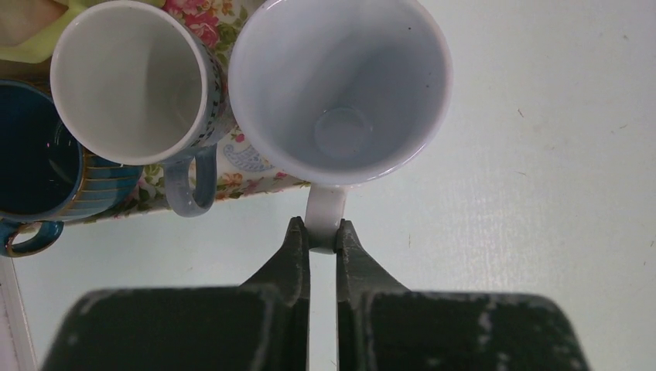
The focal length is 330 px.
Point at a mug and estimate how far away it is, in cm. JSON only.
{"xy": [340, 76], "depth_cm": 15.5}
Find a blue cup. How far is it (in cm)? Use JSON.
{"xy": [62, 185], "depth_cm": 22.4}
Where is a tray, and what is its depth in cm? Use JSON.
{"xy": [215, 18], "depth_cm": 22.2}
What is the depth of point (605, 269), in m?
0.235
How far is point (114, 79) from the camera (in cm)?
16.5
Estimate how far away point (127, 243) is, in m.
0.245
